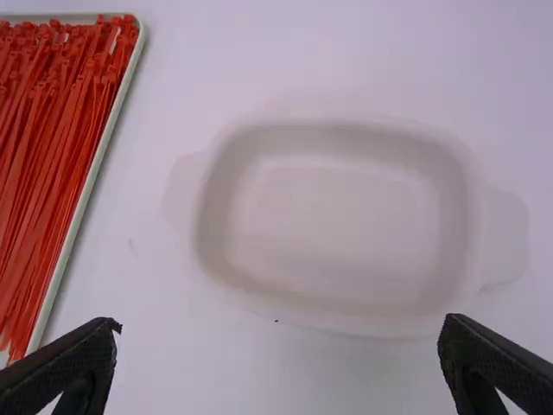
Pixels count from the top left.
Q: Depth reading at the tray at (97, 160) in cm?
A: It's roughly 31.1 cm from the lens.
Q: Need depth of the white dish at (337, 216) from the camera. Give it in cm.
A: Close to 26.2 cm.
Q: is the spot at pixel (464, 182) further away than 50 cm from cam
A: No.
Q: depth of the spot at pixel (64, 138)
Give it in cm.
A: About 32.4 cm from the camera.
Q: Could you check which is nearer to the camera, the spot at pixel (449, 307) or the spot at pixel (201, 22)?
A: The spot at pixel (449, 307), I think.
Q: Give me the range from the camera to the spot at pixel (82, 190). Give it in cm.
A: Its depth is about 30.1 cm.
Q: Is the spot at pixel (461, 273) at a shallower depth than the spot at pixel (103, 81)?
A: Yes.
Q: How far apart are the tray at (97, 160) and the spot at pixel (64, 138) in real space, point to point in cm?
A: Best guess: 4.7 cm.
